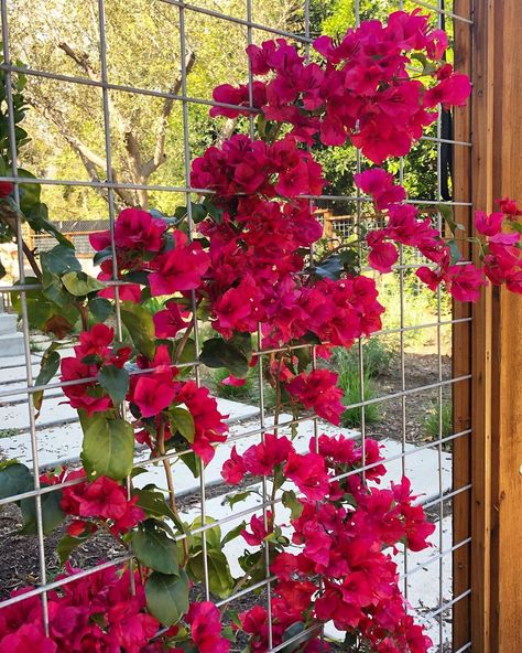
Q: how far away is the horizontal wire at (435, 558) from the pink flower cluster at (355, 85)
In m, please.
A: Around 0.83 m.
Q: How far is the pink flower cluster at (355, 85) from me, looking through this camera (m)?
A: Around 1.33 m.
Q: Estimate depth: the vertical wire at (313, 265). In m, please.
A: Around 1.51 m.
